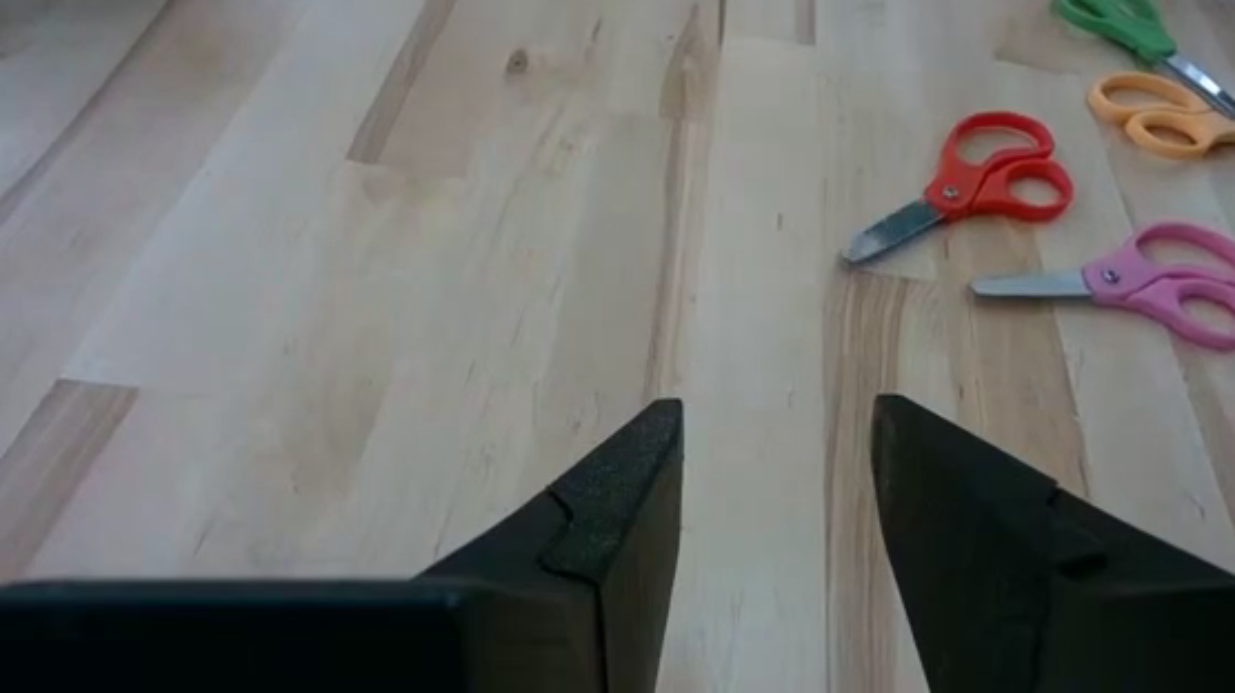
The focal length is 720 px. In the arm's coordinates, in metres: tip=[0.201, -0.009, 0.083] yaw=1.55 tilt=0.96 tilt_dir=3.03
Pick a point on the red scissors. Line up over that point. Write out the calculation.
Red scissors: at (967, 192)
Going straight down, the gripper lands at: (706, 582)
Offset right in the picture ≈ 0.100 m
Offset up in the picture ≈ 0.145 m
Picture right, in the arm's axes = (cos(yaw), sin(yaw)) = (cos(1.55), sin(1.55)) = (0.021, 1.000)
Picture up, in the arm's axes = (-sin(yaw), cos(yaw)) = (-1.000, 0.021)
Move = offset right · picture right + offset up · picture up = 0.100 · (0.021, 1.000) + 0.145 · (-1.000, 0.021) = (-0.143, 0.103) m
New position = tip + move = (0.201, -0.009) + (-0.143, 0.103) = (0.058, 0.094) m
Length of the move = √((-0.143)² + 0.103²) = 0.176 m
Lined up already (within 0.02 m)? 0.176 ≥ 0.02, so no
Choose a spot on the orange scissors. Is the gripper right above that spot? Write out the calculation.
Orange scissors: at (1176, 114)
Going straight down, the gripper lands at: (706, 582)
Offset right in the picture ≈ 0.214 m
Offset up in the picture ≈ 0.206 m
Picture right, in the arm's axes = (cos(yaw), sin(yaw)) = (cos(1.55), sin(1.55)) = (0.021, 1.000)
Picture up, in the arm's axes = (-sin(yaw), cos(yaw)) = (-1.000, 0.021)
Move = offset right · picture right + offset up · picture up = 0.214 · (0.021, 1.000) + 0.206 · (-1.000, 0.021) = (-0.202, 0.218) m
New position = tip + move = (0.201, -0.009) + (-0.202, 0.218) = (-0.001, 0.209) m
Length of the move = √((-0.202)² + 0.218²) = 0.297 m
Lined up (within 0.02 m)? 0.297 ≥ 0.02, so no
